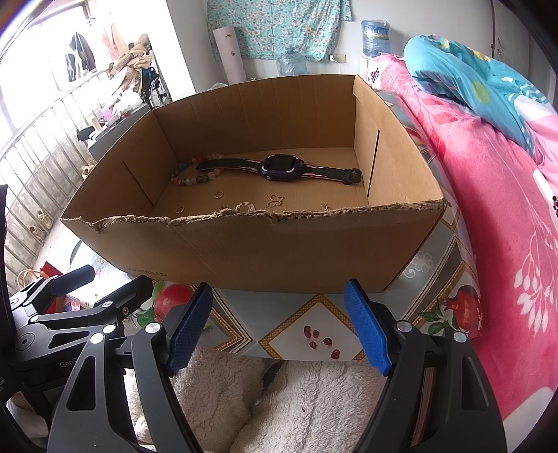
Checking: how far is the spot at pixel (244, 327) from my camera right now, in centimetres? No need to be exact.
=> I'd estimate 16 centimetres.
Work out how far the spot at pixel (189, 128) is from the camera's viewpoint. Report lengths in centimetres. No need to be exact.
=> Around 26 centimetres.
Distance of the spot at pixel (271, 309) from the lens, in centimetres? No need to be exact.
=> About 17 centimetres.
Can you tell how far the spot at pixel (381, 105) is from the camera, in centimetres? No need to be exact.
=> Close to 13 centimetres.
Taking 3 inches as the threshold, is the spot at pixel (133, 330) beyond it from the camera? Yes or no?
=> Yes.
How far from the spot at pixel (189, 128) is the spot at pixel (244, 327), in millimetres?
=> About 265 millimetres, straight-line.
